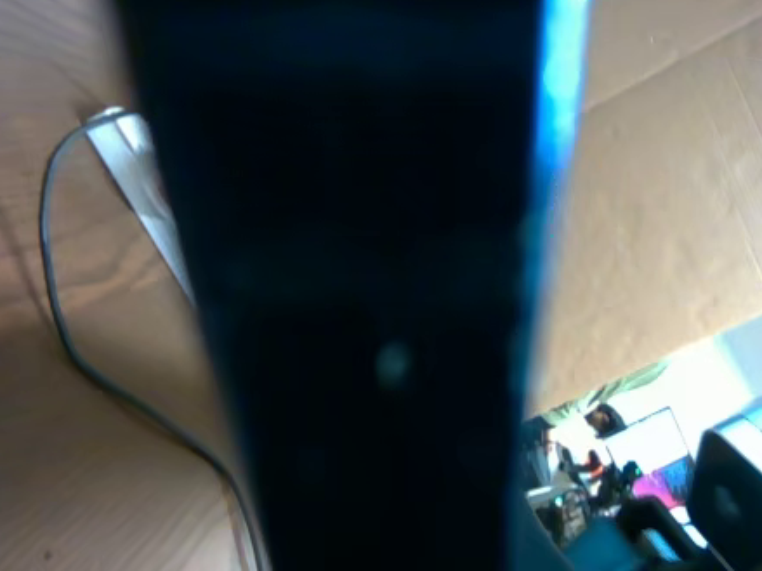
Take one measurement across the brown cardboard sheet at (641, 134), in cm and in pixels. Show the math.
Real size ~ 50.7 cm
Edge pixels: (592, 13), (720, 330)
Apparent size = sqrt((720 - 592)**2 + (330 - 13)**2) = 342 px
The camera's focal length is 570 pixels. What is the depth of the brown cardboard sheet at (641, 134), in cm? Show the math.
Depth = focal length * real size / apparent size = 570 * 50.7 / 342 = 84.5 cm
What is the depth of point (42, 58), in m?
0.454
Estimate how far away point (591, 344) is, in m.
0.886
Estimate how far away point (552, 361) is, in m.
0.900
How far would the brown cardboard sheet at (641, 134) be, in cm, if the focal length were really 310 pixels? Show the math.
Depth = focal length * real size / apparent size = 310 * 50.7 / 342 = 46.0 cm
